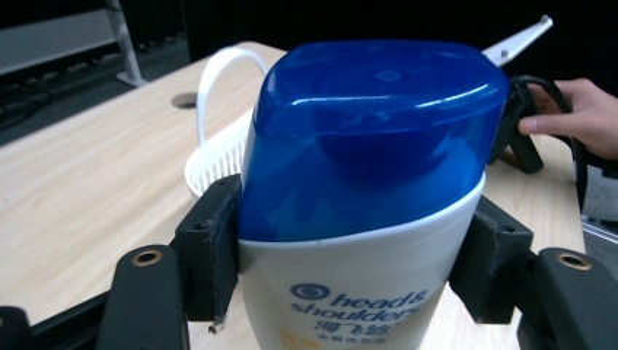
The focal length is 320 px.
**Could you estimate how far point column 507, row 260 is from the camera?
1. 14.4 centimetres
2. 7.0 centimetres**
2.

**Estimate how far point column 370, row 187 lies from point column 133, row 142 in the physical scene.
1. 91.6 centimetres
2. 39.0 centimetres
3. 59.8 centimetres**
2.

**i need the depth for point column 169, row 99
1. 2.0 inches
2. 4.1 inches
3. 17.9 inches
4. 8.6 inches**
3.

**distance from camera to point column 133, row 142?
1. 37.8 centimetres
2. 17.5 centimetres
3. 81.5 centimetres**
1.

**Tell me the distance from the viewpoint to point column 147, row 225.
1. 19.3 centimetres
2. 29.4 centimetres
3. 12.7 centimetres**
2.

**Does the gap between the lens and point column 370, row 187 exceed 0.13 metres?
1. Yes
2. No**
2.

